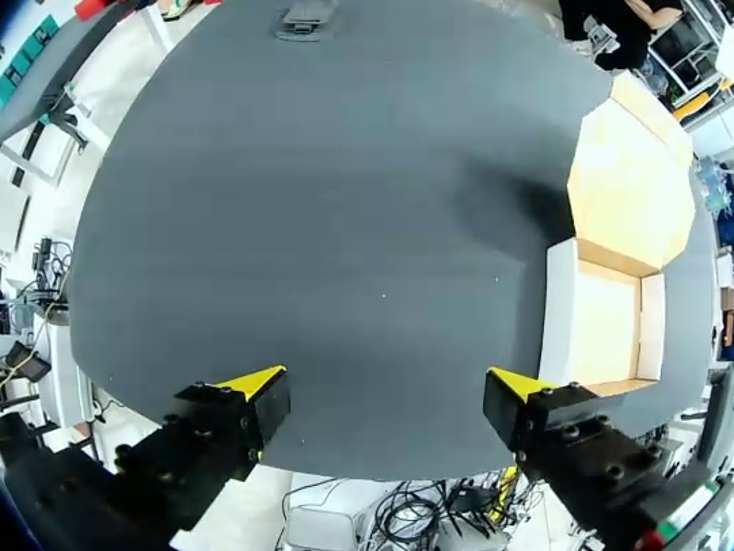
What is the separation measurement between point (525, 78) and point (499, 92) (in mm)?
77

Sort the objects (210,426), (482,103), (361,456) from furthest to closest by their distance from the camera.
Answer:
(482,103)
(361,456)
(210,426)

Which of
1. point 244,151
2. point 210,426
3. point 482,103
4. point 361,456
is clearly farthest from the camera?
point 482,103

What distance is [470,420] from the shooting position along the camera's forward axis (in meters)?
0.21

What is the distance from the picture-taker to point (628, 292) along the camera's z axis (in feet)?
0.80

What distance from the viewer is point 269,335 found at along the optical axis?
8.16 inches

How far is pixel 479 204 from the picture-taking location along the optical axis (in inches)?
9.36

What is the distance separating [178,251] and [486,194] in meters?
0.28

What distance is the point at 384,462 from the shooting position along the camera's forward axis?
20.1 cm

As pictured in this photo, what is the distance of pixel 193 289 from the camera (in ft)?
0.67

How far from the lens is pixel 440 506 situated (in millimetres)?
784

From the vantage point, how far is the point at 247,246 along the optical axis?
8.45 inches

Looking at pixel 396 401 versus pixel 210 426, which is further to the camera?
pixel 396 401

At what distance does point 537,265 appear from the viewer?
0.774ft

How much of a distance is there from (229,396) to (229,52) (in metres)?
0.37

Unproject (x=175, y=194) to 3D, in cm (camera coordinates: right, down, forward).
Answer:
(-17.8, -7.2, 21.4)

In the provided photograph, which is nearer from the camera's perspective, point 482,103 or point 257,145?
point 257,145

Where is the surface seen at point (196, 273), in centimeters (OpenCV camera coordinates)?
(-14.2, -0.1, 20.8)

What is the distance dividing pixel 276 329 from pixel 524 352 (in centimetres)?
21.2

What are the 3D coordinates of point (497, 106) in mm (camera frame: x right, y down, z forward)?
(145, -192, 259)

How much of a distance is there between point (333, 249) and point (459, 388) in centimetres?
15.3

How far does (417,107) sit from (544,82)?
23.2 centimetres
